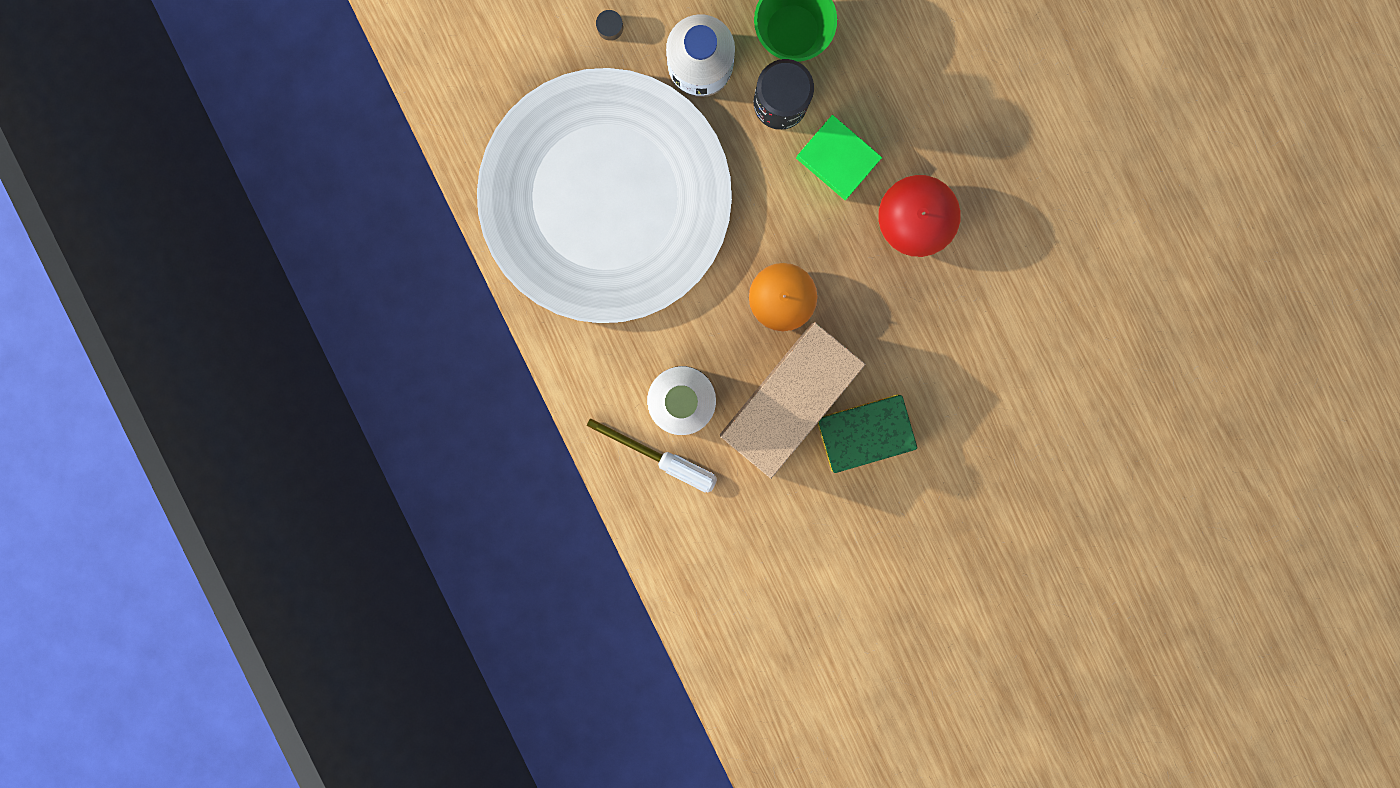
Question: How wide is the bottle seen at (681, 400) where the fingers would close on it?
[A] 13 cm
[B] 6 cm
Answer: [B]

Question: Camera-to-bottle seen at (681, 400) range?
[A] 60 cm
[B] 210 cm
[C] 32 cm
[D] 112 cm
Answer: [B]

